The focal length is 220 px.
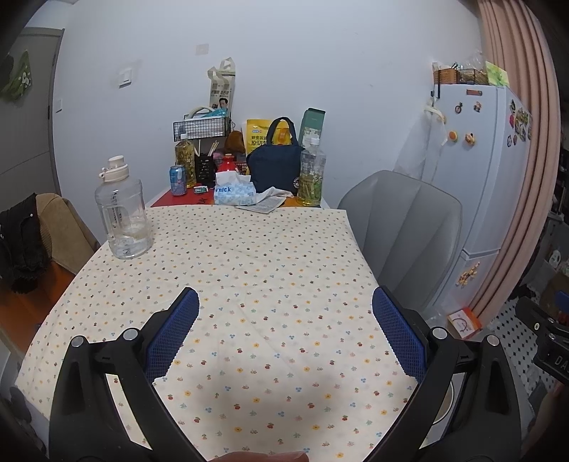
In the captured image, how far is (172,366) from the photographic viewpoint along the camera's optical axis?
22.6 centimetres

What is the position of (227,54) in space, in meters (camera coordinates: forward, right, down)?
(0.808, -0.284, -0.863)

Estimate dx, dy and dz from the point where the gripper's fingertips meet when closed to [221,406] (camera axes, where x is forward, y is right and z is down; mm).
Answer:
(60, -76, 181)

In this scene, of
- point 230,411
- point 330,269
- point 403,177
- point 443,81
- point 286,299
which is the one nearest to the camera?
point 230,411

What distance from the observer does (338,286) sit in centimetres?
40.6

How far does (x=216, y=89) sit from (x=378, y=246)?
0.964 meters

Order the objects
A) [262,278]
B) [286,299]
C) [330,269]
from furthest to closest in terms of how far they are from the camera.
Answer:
[330,269]
[262,278]
[286,299]

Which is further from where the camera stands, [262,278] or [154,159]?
[154,159]

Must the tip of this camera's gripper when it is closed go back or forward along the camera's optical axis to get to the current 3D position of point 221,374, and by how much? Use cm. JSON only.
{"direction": "forward", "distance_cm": 10.1}

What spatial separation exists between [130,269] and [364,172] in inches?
46.38

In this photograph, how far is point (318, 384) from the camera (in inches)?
9.01

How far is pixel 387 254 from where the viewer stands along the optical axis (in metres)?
0.723

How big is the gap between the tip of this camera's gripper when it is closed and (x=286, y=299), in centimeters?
25.5

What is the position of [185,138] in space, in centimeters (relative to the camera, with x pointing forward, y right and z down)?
(79.8, -41.6, -37.6)

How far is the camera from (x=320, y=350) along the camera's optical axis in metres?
0.278

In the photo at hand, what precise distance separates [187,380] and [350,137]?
1.187 metres

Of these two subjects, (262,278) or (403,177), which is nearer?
(262,278)

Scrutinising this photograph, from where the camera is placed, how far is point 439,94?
0.852 meters

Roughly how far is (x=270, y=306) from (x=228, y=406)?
18.6cm

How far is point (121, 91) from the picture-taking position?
803 millimetres

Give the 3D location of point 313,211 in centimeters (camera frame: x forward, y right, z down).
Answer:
(69.7, 9.4, -5.0)

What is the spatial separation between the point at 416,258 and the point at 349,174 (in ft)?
2.243

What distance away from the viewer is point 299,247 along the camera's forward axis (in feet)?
1.702

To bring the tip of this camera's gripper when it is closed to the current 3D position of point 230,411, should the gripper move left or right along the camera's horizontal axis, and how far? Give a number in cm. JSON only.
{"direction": "left", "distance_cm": 6.4}

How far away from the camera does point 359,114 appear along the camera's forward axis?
3.288 feet

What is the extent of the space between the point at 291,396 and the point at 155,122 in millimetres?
1266
